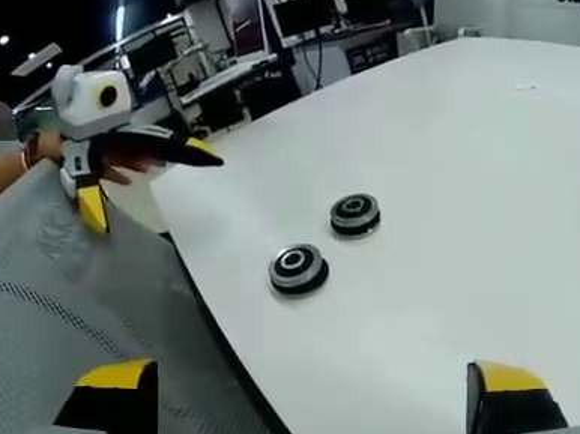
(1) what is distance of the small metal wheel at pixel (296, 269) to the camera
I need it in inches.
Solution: 9.1
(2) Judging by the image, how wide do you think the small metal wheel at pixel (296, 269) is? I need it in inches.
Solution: 1.7
